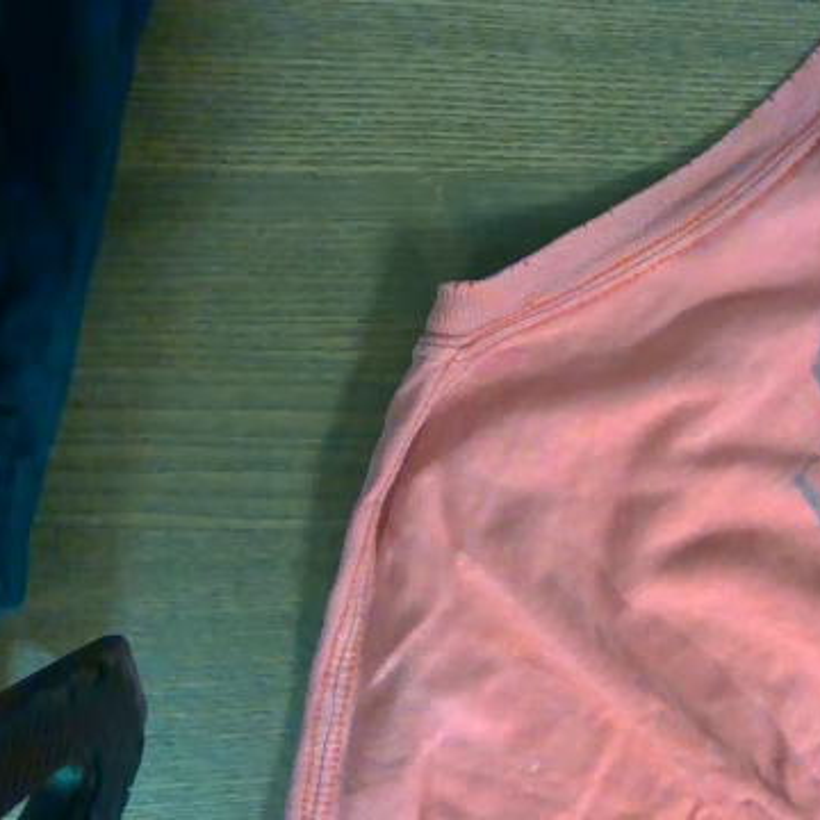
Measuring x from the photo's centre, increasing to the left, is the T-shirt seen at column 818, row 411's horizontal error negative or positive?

negative

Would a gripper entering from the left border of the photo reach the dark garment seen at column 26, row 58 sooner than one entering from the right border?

yes

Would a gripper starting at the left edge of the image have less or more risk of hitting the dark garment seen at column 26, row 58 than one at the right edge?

more

